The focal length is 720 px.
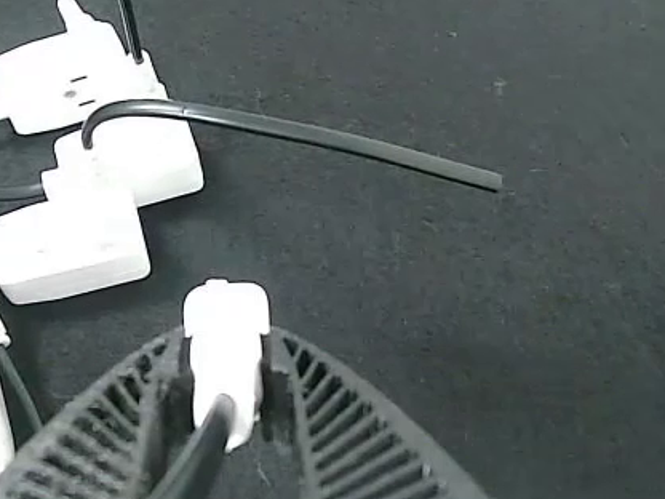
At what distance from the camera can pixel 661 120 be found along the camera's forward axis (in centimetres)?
29.5

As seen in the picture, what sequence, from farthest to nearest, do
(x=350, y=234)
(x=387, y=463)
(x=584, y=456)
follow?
(x=350, y=234), (x=584, y=456), (x=387, y=463)

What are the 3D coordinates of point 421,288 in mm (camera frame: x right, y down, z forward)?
(30, 13, 250)

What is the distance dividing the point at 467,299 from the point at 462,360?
2.2 cm

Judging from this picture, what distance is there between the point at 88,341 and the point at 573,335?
0.521 ft

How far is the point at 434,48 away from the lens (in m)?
0.310

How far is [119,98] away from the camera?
27.4 cm

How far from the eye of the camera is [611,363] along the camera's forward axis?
0.240m

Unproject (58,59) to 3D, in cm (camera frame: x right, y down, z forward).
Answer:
(-10.0, -6.9, 26.1)

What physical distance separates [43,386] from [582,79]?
0.237 m

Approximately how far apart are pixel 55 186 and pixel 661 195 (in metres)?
0.218

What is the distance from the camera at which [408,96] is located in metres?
0.296

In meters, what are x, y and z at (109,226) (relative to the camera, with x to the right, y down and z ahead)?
(-0.072, -0.008, 0.231)

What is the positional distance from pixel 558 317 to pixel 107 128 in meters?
0.167

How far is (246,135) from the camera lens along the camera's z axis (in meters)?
0.281

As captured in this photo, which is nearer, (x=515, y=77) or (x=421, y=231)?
(x=421, y=231)

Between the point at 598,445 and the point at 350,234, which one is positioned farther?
the point at 350,234

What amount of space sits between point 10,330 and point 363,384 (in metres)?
0.164

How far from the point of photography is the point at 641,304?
252mm

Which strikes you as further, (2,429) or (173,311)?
(173,311)

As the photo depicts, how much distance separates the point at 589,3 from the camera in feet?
1.080

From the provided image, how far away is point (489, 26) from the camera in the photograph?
0.319 m

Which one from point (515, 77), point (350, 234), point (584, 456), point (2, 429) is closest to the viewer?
point (2, 429)
